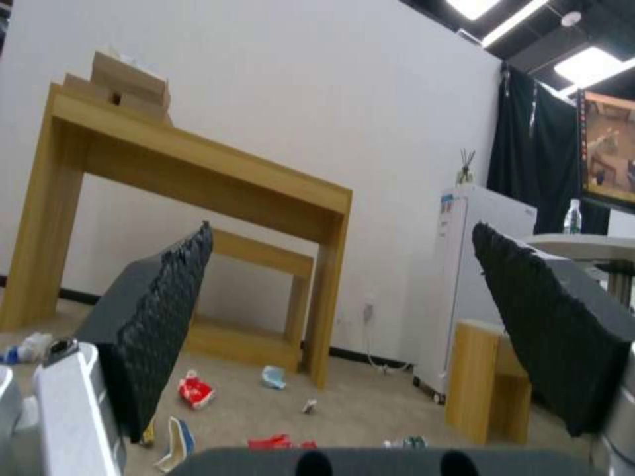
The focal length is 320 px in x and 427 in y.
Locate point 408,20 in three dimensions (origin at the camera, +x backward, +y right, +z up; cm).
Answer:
(-243.9, 68.9, 123.7)

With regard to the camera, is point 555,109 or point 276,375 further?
point 555,109

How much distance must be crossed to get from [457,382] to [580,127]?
0.977 meters

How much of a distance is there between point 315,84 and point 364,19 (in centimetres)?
54.2

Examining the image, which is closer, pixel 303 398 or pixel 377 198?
pixel 303 398

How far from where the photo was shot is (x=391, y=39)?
2395 millimetres

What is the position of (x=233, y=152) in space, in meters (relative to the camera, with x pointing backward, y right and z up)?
(-1.477, -0.391, 0.290)

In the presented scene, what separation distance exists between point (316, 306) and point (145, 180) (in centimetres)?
102.6

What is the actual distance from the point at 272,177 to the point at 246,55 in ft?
3.015

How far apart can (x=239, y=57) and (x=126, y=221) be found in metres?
1.039

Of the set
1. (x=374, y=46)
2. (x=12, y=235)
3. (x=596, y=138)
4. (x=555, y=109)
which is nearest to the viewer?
(x=596, y=138)

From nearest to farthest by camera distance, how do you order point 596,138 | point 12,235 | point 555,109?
point 596,138
point 12,235
point 555,109

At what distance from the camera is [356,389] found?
1713 millimetres

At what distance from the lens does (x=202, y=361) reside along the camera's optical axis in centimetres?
144.9

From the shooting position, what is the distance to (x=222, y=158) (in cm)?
146.6

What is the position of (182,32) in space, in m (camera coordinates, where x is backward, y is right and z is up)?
(-1.984, -0.844, 0.954)

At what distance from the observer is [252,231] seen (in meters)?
2.136

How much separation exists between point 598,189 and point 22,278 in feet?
7.032

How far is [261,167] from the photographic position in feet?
4.966

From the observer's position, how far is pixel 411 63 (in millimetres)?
2446

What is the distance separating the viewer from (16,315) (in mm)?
1264

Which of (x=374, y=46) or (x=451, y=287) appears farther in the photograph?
(x=374, y=46)

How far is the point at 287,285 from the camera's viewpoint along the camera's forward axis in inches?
84.58
